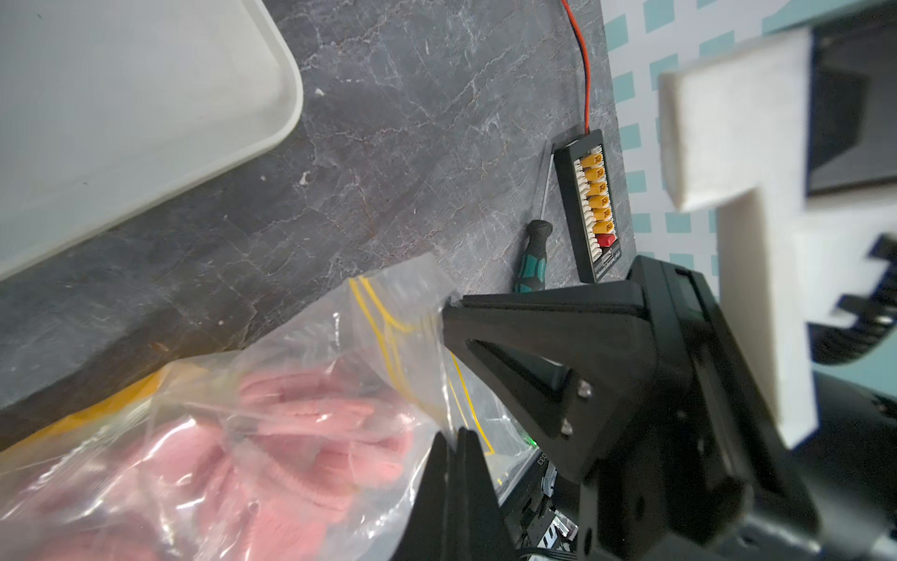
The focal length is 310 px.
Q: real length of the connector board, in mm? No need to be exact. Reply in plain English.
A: Around 140 millimeters long.
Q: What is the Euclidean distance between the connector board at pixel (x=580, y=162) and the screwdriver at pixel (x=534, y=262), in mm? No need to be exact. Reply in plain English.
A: I get 115 millimeters.
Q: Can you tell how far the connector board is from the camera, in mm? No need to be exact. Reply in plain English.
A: Maybe 312 millimeters.
